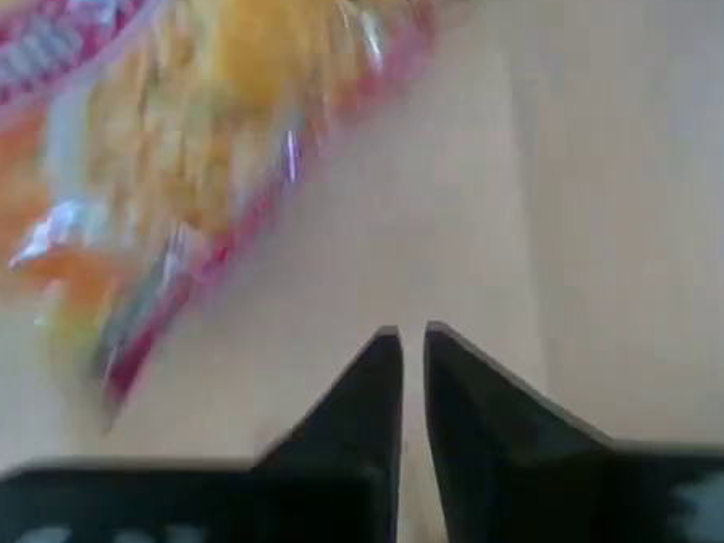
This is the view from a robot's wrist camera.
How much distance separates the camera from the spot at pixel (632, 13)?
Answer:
About 16 cm
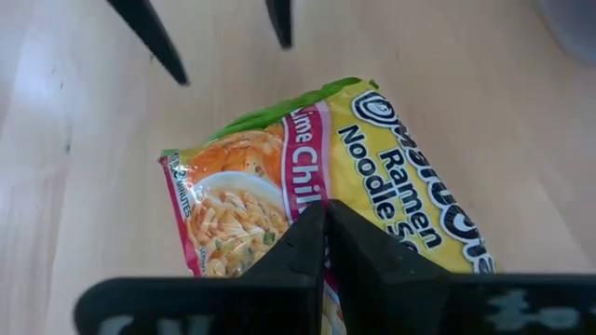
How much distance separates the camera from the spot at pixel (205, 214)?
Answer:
About 11 cm
